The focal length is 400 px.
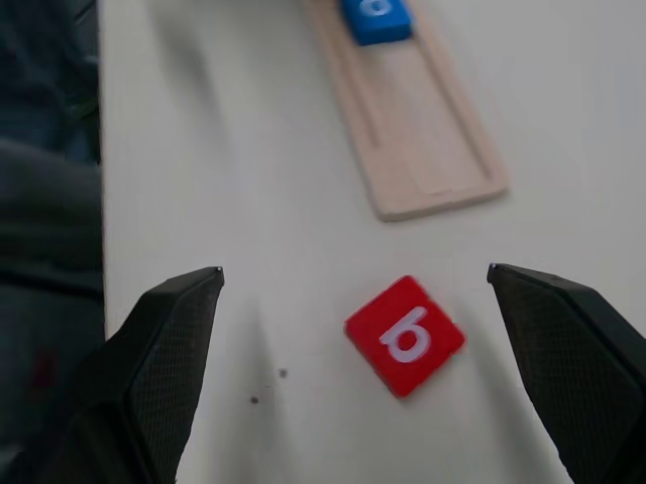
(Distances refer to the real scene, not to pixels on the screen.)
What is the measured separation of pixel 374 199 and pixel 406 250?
0.03 metres

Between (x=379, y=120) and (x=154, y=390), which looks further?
(x=379, y=120)

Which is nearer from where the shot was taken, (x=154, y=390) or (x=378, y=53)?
(x=154, y=390)

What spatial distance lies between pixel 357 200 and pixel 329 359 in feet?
0.21

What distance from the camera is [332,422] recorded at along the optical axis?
0.13 m

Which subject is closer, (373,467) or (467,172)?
(373,467)

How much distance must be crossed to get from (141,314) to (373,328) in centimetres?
8.1

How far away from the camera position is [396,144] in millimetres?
173

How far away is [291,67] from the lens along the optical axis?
0.19 metres

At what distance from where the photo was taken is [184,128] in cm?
17.4

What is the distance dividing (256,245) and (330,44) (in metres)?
0.11

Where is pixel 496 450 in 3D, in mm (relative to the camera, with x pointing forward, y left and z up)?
(125, -56, -66)

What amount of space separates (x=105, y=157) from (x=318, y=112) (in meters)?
0.09

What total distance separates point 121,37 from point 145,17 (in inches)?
0.69

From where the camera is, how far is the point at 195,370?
8.2 centimetres

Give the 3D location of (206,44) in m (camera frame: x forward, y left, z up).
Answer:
(0.195, 0.055, 0.097)

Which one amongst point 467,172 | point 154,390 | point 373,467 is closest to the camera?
point 154,390

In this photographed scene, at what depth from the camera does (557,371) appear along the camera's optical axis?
7.5 centimetres

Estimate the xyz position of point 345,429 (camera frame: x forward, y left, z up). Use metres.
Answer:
(0.128, -0.009, -0.060)

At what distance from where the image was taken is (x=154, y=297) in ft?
0.25

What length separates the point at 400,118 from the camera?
17.8 cm

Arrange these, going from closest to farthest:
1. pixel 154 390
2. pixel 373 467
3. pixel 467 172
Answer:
pixel 154 390 → pixel 373 467 → pixel 467 172

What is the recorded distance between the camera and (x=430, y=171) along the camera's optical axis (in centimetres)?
16.8
